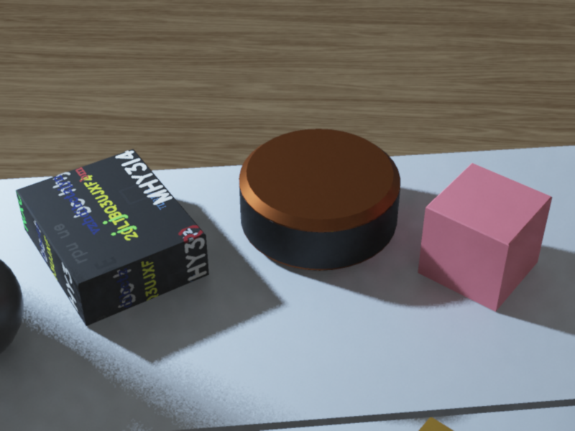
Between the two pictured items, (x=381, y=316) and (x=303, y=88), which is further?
(x=303, y=88)

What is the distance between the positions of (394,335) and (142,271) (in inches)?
4.95

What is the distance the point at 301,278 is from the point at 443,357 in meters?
0.085

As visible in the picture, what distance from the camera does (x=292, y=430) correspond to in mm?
704

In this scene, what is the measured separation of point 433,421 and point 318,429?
8.3 cm

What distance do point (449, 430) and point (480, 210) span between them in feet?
0.908

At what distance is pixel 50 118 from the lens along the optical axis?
2651 millimetres

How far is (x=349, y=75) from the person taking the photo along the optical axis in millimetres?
2812

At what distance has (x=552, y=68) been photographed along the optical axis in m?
2.840

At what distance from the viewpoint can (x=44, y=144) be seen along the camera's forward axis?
2.558 metres

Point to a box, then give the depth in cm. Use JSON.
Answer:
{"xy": [112, 235], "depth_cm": 47.8}

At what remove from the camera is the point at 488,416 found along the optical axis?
2.339 ft

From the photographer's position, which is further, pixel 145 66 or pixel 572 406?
pixel 145 66

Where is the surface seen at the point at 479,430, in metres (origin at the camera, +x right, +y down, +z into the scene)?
(0.140, 0.156, 0.704)

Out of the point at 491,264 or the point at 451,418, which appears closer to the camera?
the point at 491,264

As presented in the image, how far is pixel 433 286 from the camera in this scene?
1.612ft

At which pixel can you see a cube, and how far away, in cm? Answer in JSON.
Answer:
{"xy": [483, 235], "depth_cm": 45.5}

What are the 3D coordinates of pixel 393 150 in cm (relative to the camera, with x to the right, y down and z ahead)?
(27.8, -17.0, 253.6)

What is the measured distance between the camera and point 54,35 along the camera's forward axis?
117.69 inches
